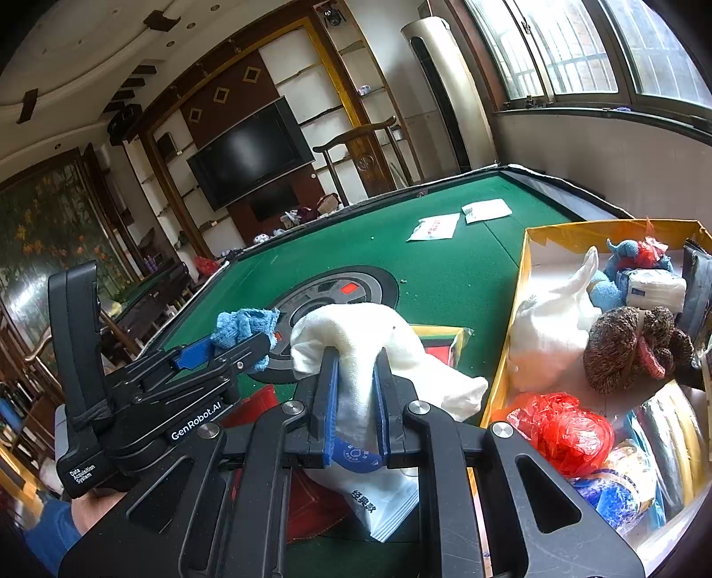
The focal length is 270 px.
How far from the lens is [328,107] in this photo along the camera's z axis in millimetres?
1998

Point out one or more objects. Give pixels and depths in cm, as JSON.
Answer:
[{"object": "blue cloth", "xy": [245, 323], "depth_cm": 18.8}, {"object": "white cloth", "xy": [356, 334], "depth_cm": 10.8}, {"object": "white wipes pack", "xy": [378, 503], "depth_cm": 10.7}, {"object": "box", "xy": [523, 279], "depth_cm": 19.6}]

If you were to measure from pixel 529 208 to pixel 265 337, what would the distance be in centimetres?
42.5

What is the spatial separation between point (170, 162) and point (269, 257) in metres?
2.796

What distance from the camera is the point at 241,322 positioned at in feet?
0.618

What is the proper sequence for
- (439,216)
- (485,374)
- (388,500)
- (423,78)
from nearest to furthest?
(388,500) < (485,374) < (439,216) < (423,78)

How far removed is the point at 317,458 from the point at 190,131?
124.51 inches

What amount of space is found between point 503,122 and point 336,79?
4.526ft

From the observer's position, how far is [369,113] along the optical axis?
1939 millimetres

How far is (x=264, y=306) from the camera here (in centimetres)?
44.5

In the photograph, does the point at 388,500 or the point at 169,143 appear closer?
the point at 388,500

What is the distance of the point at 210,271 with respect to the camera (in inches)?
105.53

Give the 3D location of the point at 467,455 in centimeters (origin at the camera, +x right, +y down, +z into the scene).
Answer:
(3.2, 4.6, 6.2)

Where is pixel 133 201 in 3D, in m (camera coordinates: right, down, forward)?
(-2.763, -1.128, 2.501)

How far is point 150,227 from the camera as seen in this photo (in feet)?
8.742

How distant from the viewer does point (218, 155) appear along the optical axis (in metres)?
2.179

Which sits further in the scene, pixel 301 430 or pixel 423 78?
pixel 423 78

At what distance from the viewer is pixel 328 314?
0.380 ft
